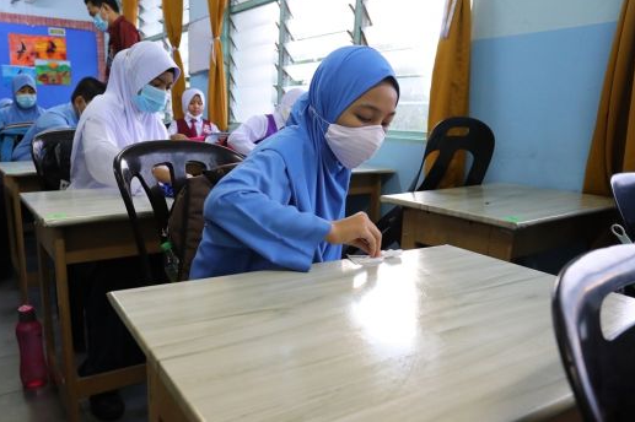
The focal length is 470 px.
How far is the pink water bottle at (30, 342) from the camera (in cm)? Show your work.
Endpoints: (24, 304), (36, 390)
Real span: about 33.4 cm
Apparent span = sqrt((36 - 24)^2 + (390 - 304)^2) = 87 px
Distance = focal length * real span / apparent span = 470 * 33.4 / 87 = 180.4 cm
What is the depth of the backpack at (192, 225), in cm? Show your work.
Endpoints: (222, 165), (172, 282)
Real span: about 34.3 cm
Apparent span = sqrt((222 - 172)^2 + (282 - 165)^2) = 127 px
Distance = focal length * real span / apparent span = 470 * 34.3 / 127 = 126.9 cm
